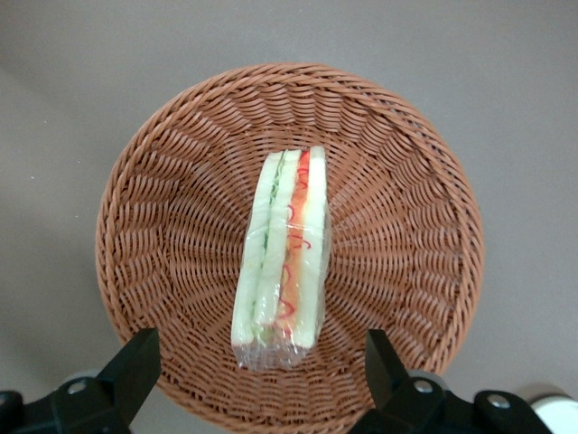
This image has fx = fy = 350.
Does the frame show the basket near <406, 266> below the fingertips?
No.

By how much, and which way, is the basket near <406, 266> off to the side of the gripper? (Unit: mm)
Right by 110 mm.

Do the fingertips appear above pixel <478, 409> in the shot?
Yes.

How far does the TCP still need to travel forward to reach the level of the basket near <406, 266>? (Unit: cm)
Approximately 13.2 cm.

